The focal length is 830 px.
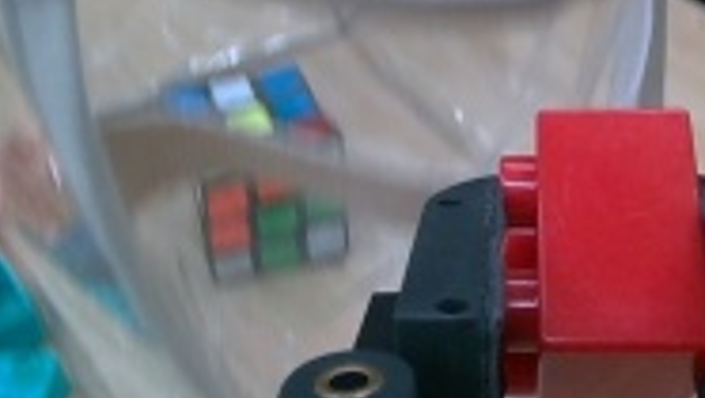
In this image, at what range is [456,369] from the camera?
0.239 ft

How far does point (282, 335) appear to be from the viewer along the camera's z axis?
32.2 cm

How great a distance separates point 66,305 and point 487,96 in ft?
0.701

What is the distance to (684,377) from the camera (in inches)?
3.37

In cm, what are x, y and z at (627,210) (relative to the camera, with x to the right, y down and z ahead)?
(3.2, 0.1, 9.3)

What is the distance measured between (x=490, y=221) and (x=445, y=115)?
0.325 m

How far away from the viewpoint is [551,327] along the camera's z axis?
0.086 meters

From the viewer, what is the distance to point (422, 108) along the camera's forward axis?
41.6cm

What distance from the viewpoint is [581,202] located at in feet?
0.309

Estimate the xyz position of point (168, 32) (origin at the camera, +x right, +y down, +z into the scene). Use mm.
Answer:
(-96, -91, 477)

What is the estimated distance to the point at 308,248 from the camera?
1.124 feet

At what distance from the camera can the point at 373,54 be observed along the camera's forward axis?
45.3cm

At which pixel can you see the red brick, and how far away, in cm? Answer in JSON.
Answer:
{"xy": [615, 274], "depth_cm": 8.8}

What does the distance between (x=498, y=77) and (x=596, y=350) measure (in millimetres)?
363

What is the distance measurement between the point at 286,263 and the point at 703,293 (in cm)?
26.9
